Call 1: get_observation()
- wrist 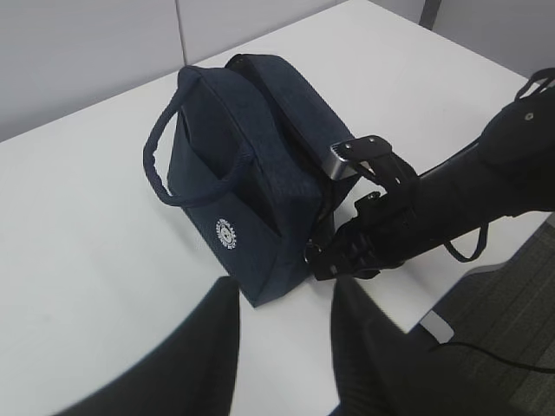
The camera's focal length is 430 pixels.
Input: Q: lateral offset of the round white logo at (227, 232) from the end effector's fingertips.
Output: Left by 5.6 centimeters
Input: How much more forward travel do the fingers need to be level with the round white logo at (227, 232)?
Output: About 29.4 centimeters
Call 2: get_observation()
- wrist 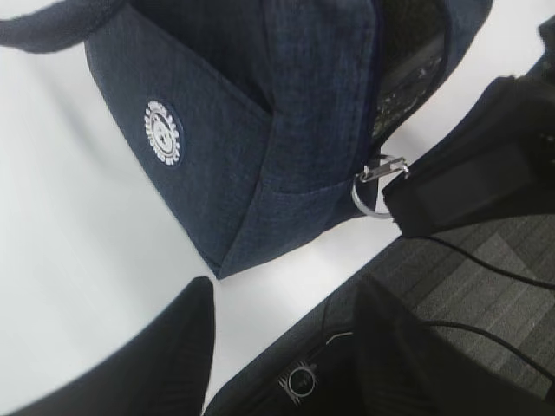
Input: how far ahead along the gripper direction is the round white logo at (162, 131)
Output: About 12.9 centimeters
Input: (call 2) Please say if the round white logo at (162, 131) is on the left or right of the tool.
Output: Left
